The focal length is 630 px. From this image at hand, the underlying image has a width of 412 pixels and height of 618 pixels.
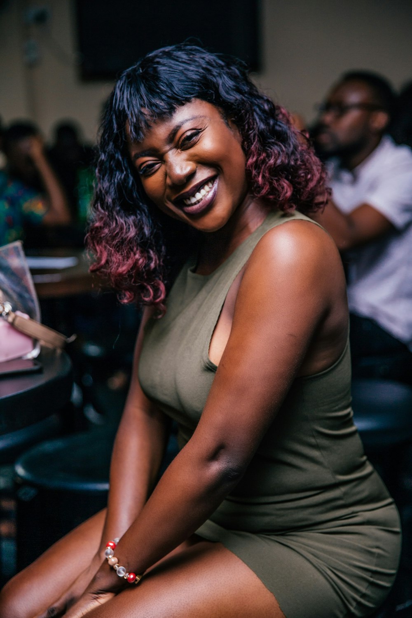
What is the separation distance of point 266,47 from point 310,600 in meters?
5.80

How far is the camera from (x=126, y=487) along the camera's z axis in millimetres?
1252

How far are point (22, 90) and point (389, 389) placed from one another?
590 cm

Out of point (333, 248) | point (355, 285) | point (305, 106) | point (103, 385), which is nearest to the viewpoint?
point (333, 248)

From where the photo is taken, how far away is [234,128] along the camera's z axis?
3.73 ft

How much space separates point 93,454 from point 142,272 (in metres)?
0.51

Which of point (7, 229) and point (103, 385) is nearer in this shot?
point (7, 229)

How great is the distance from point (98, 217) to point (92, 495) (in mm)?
608

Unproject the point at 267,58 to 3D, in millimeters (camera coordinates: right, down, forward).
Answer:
(583, -2390, 6000)

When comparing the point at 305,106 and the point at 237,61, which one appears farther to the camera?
the point at 305,106

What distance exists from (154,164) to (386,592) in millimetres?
862

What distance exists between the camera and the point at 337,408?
3.58 feet

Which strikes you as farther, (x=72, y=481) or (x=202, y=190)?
(x=72, y=481)

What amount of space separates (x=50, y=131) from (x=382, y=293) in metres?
5.16

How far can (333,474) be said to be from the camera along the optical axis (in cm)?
109

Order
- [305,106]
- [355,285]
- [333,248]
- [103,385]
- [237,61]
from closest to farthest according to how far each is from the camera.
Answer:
[333,248], [237,61], [355,285], [103,385], [305,106]

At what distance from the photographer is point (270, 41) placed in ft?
19.5

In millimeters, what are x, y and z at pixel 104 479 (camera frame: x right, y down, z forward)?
(-223, 376, 1391)

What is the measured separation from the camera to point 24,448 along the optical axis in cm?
174

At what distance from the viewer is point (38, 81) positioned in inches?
259

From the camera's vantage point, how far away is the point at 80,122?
6.63 meters

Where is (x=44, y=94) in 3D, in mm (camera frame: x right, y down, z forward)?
(-1698, -2248, 6609)

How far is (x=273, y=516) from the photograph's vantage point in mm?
1076
